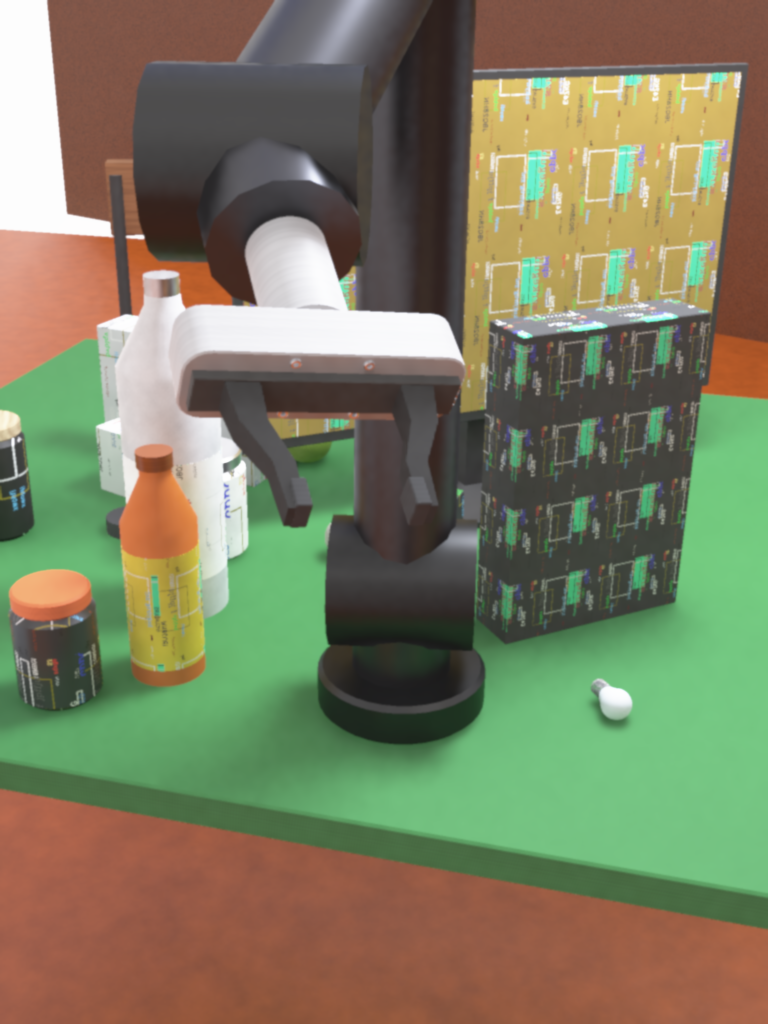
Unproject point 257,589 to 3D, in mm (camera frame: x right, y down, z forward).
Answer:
(-122, 75, 1184)

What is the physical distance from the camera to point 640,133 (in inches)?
51.38

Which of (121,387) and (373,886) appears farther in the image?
(373,886)

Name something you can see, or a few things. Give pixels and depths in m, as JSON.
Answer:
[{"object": "bottle", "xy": [162, 574], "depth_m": 0.982}, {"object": "box", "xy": [587, 463], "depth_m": 1.056}]

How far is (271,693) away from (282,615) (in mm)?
132

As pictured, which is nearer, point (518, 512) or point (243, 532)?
point (518, 512)

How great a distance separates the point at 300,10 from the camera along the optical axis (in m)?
0.670

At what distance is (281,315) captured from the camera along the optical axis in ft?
1.800

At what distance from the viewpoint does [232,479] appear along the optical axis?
3.944 ft

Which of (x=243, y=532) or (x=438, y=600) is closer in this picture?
(x=438, y=600)

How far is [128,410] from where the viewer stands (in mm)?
1050

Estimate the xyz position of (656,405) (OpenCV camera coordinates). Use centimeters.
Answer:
(23.6, -9.2, 106.5)

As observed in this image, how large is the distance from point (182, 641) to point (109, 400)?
0.532 metres

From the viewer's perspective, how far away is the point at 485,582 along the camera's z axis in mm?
1107

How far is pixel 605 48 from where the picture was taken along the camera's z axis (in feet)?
14.585

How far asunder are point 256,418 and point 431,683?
49.0 centimetres

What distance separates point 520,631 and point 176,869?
0.971 meters

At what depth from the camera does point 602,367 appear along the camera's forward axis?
1024 mm
